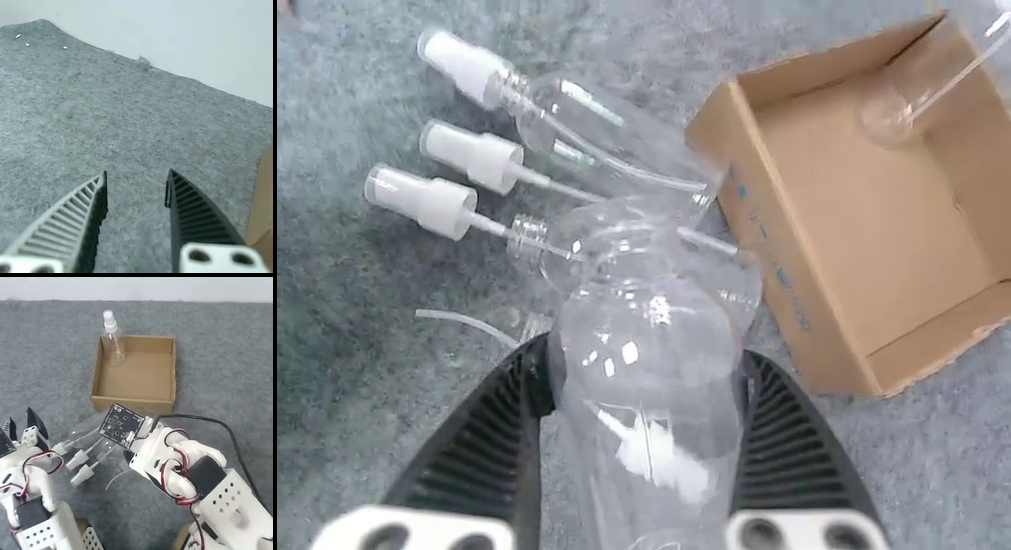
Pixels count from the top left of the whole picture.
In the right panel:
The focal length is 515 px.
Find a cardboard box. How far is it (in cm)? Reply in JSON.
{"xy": [799, 292], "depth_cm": 24.3}
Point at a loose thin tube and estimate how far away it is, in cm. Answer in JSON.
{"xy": [463, 319], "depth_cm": 23.7}
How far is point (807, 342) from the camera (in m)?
0.254
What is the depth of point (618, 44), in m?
0.295
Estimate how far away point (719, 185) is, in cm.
27.4
